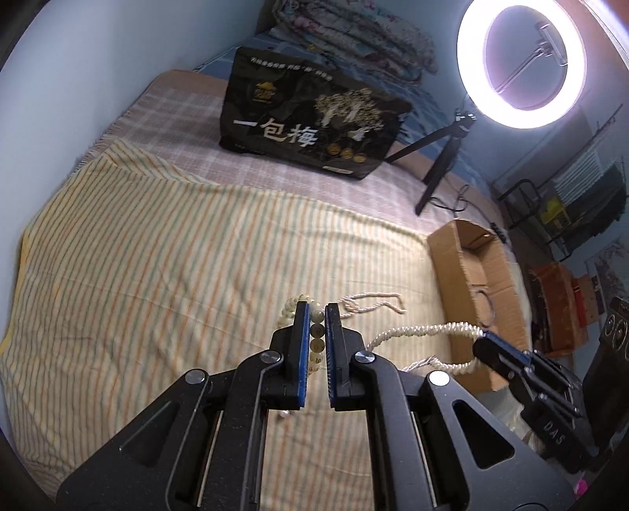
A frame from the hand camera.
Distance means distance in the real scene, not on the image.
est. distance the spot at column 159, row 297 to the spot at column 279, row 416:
152 mm.
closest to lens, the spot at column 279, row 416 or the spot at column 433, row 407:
The spot at column 433, row 407.
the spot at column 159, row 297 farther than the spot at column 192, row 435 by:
140 mm.
